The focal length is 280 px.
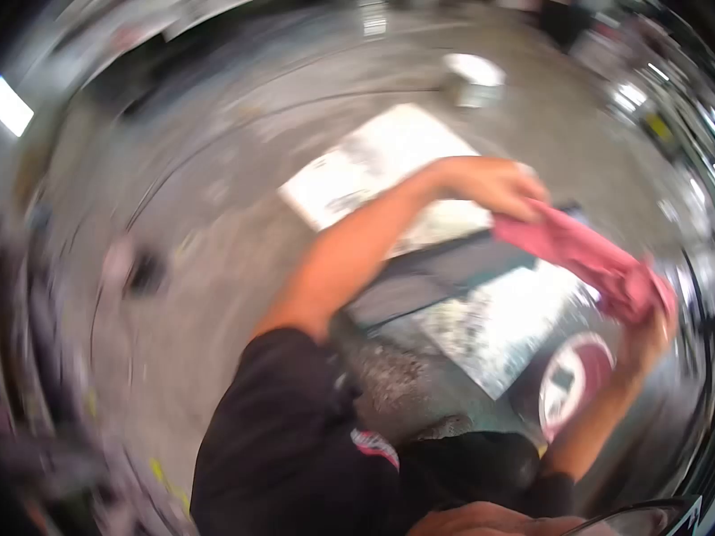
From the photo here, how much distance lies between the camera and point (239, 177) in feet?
2.854

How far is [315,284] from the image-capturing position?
0.971ft

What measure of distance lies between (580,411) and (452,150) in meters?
0.576

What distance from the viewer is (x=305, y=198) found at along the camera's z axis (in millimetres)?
577

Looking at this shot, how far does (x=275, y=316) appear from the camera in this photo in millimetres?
269

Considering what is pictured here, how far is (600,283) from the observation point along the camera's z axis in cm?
20.8

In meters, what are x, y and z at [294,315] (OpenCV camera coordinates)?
(-0.064, 0.047, 0.269)

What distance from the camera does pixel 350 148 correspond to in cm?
61.2

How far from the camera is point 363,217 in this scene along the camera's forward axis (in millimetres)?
284

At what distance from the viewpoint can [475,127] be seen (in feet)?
2.845

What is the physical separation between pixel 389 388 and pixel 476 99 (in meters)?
1.040

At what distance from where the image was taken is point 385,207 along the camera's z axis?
280 millimetres

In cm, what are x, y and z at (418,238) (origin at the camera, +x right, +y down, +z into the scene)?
(12.5, -6.2, 55.4)

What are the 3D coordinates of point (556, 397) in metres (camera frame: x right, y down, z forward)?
(0.533, 0.351, 0.533)

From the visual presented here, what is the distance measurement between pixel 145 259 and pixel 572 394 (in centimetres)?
134.7
